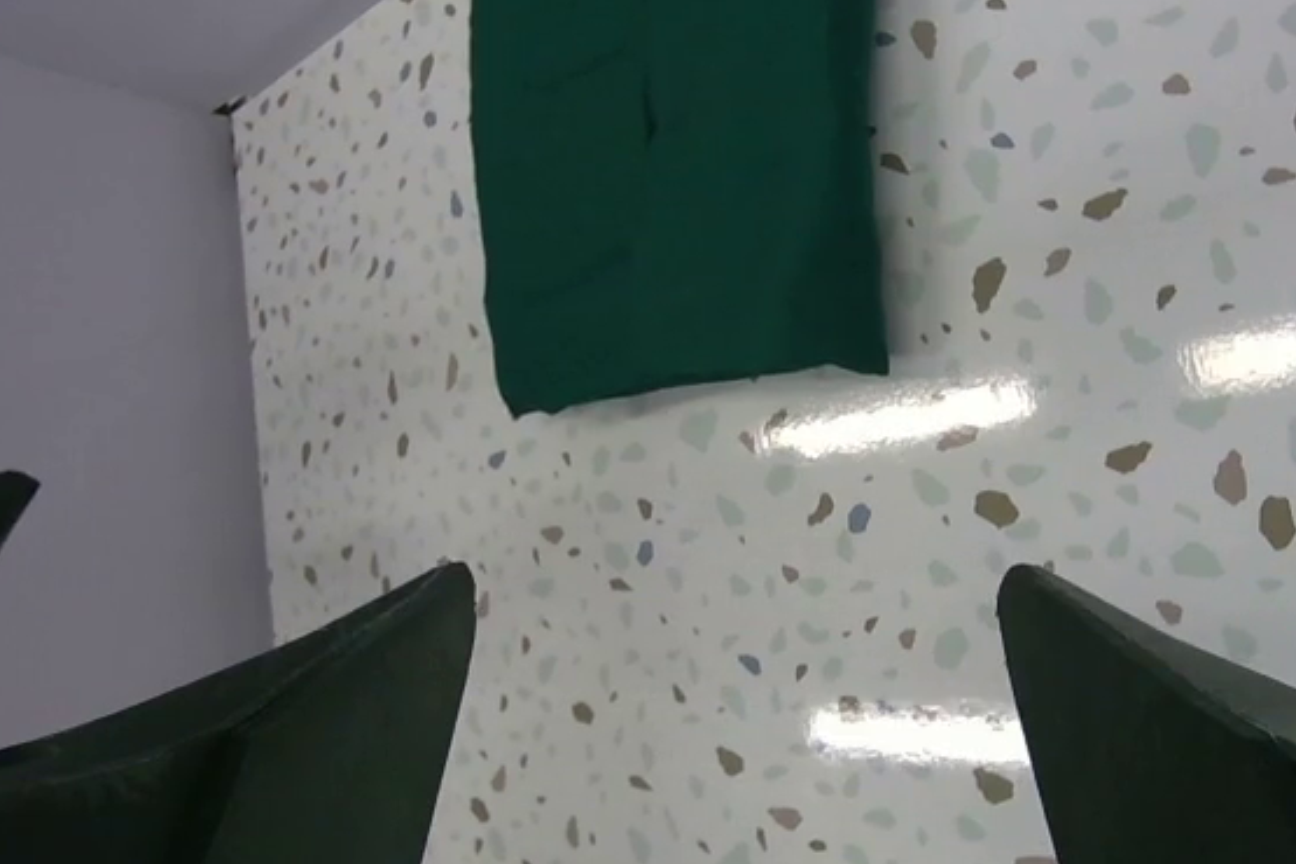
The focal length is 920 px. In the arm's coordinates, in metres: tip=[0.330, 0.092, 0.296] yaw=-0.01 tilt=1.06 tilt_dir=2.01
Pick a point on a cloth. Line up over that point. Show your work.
Cloth: at (671, 52)
Spot straight below the gripper: (1163, 535)
Gap right in the picture ≈ -0.202 m
Gap up in the picture ≈ 0.230 m
Picture right, in the arm's axes = (cos(yaw), sin(yaw)) = (cos(-0.01), sin(-0.01)) = (1.000, -0.010)
Picture up, in the arm's axes = (-sin(yaw), cos(yaw)) = (0.010, 1.000)
Move = gap right × picture right + gap up × picture up = -0.202 × (1.000, -0.010) + 0.230 × (0.010, 1.000) = (-0.200, 0.232) m
New position = tip + move = (0.330, 0.092) + (-0.200, 0.232) = (0.130, 0.324) m
Distance to move = √((-0.200)² + 0.232²) = 0.306 m
Lined up already (within 0.02 m)? 0.306 ≥ 0.02, so no
